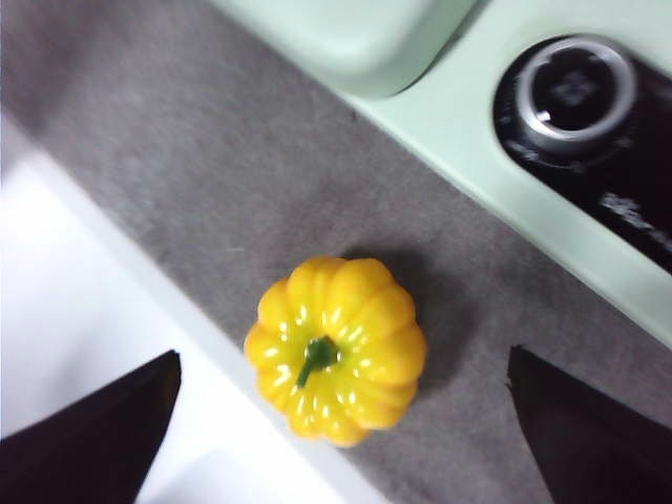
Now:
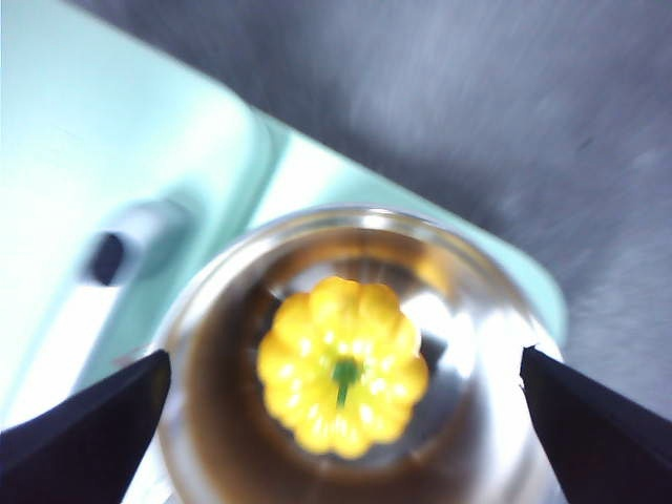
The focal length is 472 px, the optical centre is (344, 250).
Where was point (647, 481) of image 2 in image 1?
on the gripper
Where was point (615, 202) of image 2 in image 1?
out of view
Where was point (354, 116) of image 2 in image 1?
out of view
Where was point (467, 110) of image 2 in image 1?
out of view
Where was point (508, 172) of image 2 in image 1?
out of view
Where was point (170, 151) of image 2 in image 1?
out of view
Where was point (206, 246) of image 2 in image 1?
out of view
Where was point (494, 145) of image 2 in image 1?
out of view
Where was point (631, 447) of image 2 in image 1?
on the gripper
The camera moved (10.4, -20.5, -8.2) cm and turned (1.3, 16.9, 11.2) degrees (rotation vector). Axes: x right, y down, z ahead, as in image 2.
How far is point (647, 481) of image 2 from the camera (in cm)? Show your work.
Same point in image 1: it moves with the camera, so can't triangulate
Estimated depth ≈ 7.8 cm
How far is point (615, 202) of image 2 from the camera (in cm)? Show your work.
Same point in image 1: out of view, so can't triangulate
Estimated depth ≈ 30.5 cm
